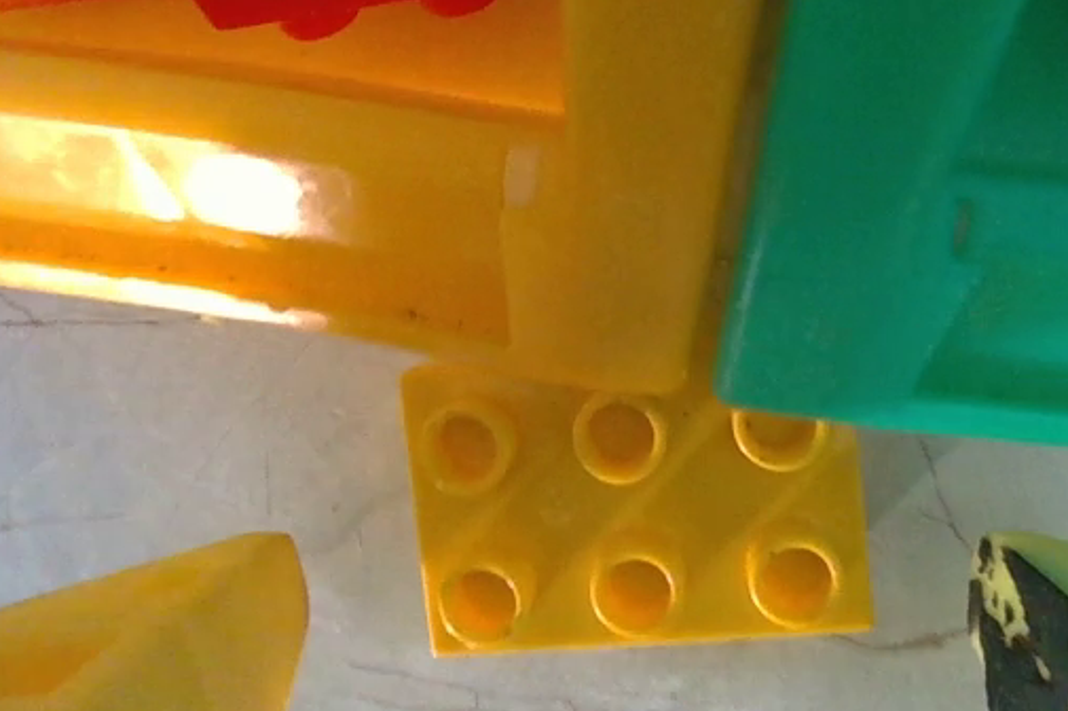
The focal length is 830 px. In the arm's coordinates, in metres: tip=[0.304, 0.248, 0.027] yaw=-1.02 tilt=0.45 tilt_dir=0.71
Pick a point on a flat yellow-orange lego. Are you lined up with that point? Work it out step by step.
Flat yellow-orange lego: at (637, 525)
Going straight down, the gripper lands at: (635, 576)
Gap right in the image ≈ 0.000 m
Gap up in the image ≈ 0.008 m
Image right, in the arm's axes = (cos(yaw), sin(yaw)) = (cos(-1.02), sin(-1.02)) = (0.523, -0.852)
Image up, in the arm's axes = (-sin(yaw), cos(yaw)) = (0.852, 0.523)
Move = gap right × image right + gap up × image up = 0.000 × (0.523, -0.852) + 0.008 × (0.852, 0.523) = (0.007, 0.004) m
Target = tip + move = (0.304, 0.248) + (0.007, 0.004) = (0.311, 0.252) m
Distance to move = √(0.007² + 0.004²) = 0.008 m
Lined up (within 0.02 m)? 0.008 < 0.02, so yes
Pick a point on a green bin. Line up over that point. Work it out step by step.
Green bin: at (908, 70)
Going straight down, the gripper lands at: (635, 576)
Gap right in the image ≈ 0.017 m
Gap up in the image ≈ 0.045 m
Image right, in the arm's axes = (cos(yaw), sin(yaw)) = (cos(-1.02), sin(-1.02)) = (0.523, -0.852)
Image up, in the arm's axes = (-sin(yaw), cos(yaw)) = (0.852, 0.523)
Move = gap right × image right + gap up × image up = 0.017 × (0.523, -0.852) + 0.045 × (0.852, 0.523) = (0.047, 0.009) m
Target = tip + move = (0.304, 0.248) + (0.047, 0.009) = (0.351, 0.257) m
Distance to move = √(0.047² + 0.009²) = 0.048 m
Lined up to begin with (within 0.02 m)? 0.048 ≥ 0.02, so no
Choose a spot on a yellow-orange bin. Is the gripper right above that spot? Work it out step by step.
Yellow-orange bin: at (633, 70)
Going straight down, the gripper lands at: (635, 576)
Gap right in the image ≈ 0.004 m
Gap up in the image ≈ 0.046 m
Image right, in the arm's axes = (cos(yaw), sin(yaw)) = (cos(-1.02), sin(-1.02)) = (0.523, -0.852)
Image up, in the arm's axes = (-sin(yaw), cos(yaw)) = (0.852, 0.523)
Move = gap right × image right + gap up × image up = 0.004 × (0.523, -0.852) + 0.046 × (0.852, 0.523) = (0.041, 0.021) m
Target = tip + move = (0.304, 0.248) + (0.041, 0.021) = (0.345, 0.269) m
Distance to move = √(0.041² + 0.021²) = 0.046 m
Lined up (within 0.02 m)? 0.046 ≥ 0.02, so no
